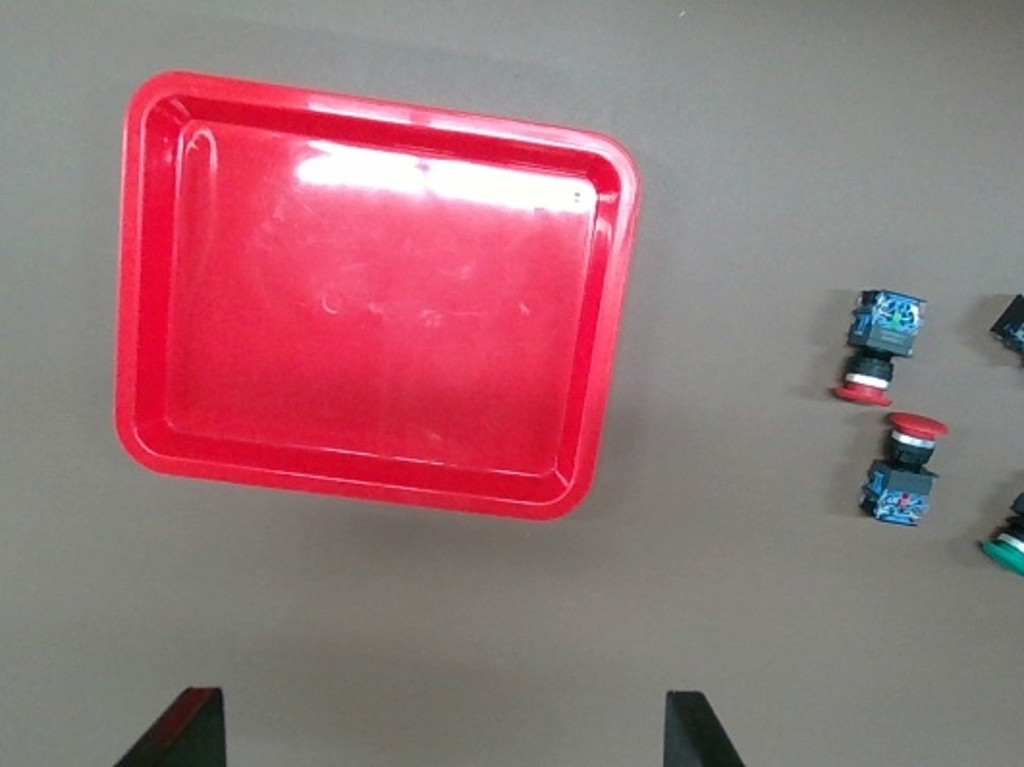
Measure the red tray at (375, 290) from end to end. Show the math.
True size: about 32.9 cm
Edge pixels: (123, 265), (615, 335)
Size in pixels = sqrt((615 - 123)^2 + (335 - 265)^2) = 497 px
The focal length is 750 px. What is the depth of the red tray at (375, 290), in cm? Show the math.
Depth = focal length * true size / size in pixels = 750 * 32.9 / 497 = 49.6 cm
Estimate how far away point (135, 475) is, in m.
0.55
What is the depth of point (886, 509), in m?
0.54
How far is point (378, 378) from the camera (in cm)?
53.6
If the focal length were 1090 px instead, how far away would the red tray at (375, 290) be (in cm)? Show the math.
Depth = focal length * true size / size in pixels = 1090 * 32.9 / 497 = 72.2 cm
